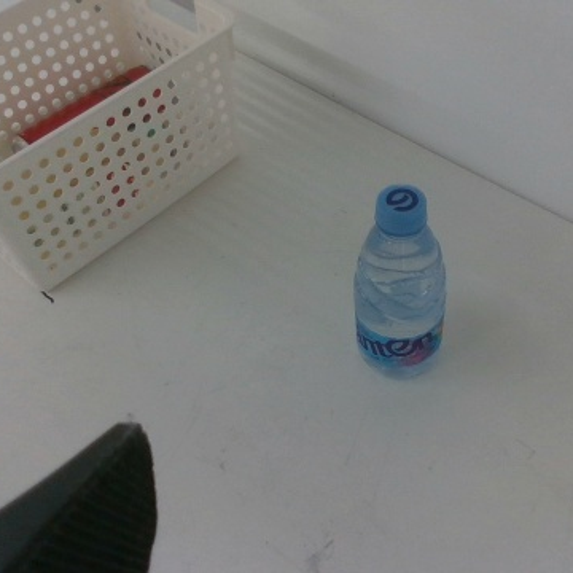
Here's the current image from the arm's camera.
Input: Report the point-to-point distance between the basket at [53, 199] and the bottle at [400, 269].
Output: 10.7 inches
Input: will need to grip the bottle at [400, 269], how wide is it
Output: 2.3 inches
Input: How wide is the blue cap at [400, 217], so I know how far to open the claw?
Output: 1.1 inches
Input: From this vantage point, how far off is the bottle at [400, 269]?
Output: 17.9 inches
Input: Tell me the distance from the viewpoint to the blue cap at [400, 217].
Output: 16.7 inches
